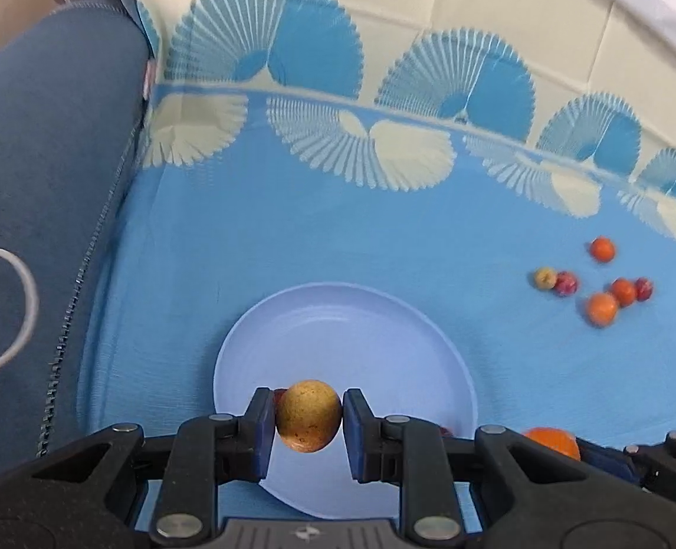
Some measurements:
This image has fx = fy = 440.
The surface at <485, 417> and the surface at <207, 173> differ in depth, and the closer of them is the surface at <485, 417>.
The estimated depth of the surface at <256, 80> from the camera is 53.7 cm.
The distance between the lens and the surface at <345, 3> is 50.1 cm.
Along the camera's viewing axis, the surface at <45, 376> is 22.4 cm out.
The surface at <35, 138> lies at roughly 25.3 cm from the camera.
